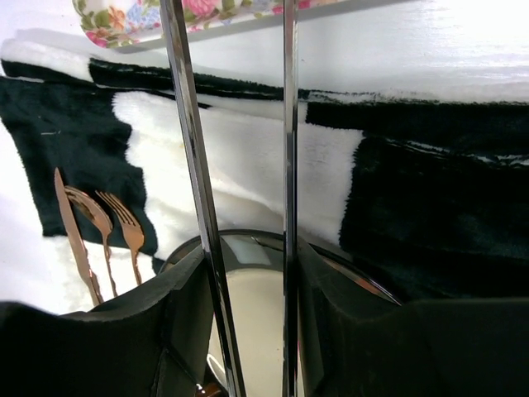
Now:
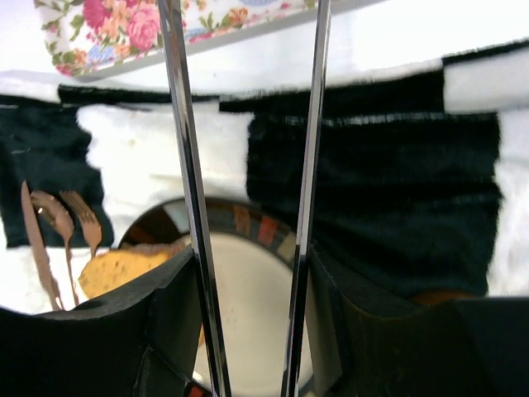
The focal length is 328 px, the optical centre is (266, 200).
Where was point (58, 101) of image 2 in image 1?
[90, 79]
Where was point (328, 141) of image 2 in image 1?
[477, 186]
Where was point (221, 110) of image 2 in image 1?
[309, 117]
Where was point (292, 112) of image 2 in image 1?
[420, 135]
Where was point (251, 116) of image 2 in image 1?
[359, 135]
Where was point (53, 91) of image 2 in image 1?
[83, 66]
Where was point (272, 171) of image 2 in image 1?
[381, 219]
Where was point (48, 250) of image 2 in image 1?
[85, 243]
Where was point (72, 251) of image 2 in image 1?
[111, 248]
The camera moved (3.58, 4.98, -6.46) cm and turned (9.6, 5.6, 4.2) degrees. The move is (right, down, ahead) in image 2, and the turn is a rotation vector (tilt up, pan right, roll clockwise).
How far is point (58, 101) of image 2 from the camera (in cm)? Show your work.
Same point in image 1: (90, 79)
Lens distortion: small
Corrected for the turn = (90, 79) rotated by (-9.6, -5.6, -4.2) degrees = (49, 147)
Parallax in y = 147 - 101 = 46 px
Pixels from centre = 147 - 200 = -53 px
Depth = (focal length · move down - pixels from centre · move ahead) / parallax = (328 · 4.98 - (-53) · (-6.46)) / 46 = (1633.44 - 342.38) / 46 = 1291.06 / 46 = 28.1 cm
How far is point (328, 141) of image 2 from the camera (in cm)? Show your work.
Same point in image 1: (477, 186)
Lens distortion: small
Corrected for the turn = (477, 186) rotated by (-9.6, -5.6, -4.2) degrees = (435, 227)
Parallax in x = 435 - 328 = 107 px
Pixels from centre = 435 - 266 = 169 px
Depth = (focal length · move right - pixels from centre · move ahead) / parallax = (328 · 3.58 - 169 · (-6.46)) / 107 = (1174.24 - (-1091.74)) / 107 = 2265.98 / 107 = 21.2 cm
